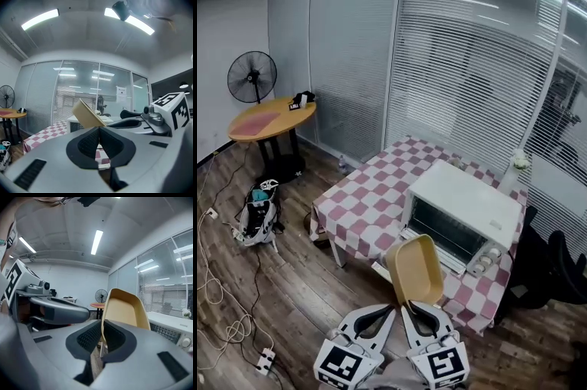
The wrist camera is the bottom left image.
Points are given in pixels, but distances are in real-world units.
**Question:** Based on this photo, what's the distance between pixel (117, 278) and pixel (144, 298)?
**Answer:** 1.51 meters.

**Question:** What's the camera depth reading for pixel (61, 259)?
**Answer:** 2.59 meters.

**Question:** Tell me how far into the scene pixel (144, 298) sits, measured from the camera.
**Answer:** 1.03 meters.

